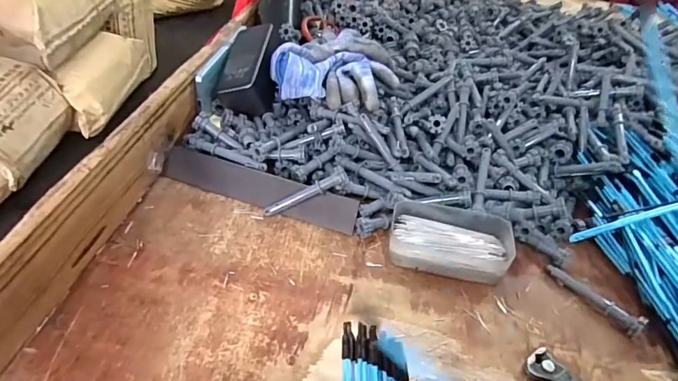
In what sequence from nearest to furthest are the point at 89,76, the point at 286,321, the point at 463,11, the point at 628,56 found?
the point at 286,321, the point at 628,56, the point at 463,11, the point at 89,76

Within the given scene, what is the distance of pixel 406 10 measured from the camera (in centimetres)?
79.8

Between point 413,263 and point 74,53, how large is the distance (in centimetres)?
180.1

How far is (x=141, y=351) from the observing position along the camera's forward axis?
368 millimetres

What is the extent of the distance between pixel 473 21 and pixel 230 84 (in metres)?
0.453

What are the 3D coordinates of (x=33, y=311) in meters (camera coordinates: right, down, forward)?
(-0.239, 0.095, 0.361)

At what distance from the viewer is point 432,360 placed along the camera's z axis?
387 mm

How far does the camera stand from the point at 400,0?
2.642ft

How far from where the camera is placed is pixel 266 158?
51.0 centimetres

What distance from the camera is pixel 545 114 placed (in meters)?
0.608

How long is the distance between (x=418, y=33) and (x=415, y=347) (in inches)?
20.28

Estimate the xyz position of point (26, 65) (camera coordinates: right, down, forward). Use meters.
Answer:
(-1.126, -0.448, 1.663)

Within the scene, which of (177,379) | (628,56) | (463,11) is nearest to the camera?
(177,379)

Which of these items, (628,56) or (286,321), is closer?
(286,321)

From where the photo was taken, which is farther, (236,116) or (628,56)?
(628,56)

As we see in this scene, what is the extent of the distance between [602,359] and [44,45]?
1.824 metres

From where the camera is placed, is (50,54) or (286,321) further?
(50,54)

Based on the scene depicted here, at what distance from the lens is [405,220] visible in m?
0.488

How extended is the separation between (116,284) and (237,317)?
114mm

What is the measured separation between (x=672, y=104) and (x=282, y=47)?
50.8 centimetres

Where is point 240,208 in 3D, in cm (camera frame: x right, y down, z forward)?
(-10.7, 1.9, 50.1)

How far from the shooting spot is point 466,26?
30.37 inches

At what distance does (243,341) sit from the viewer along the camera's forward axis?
15.03 inches
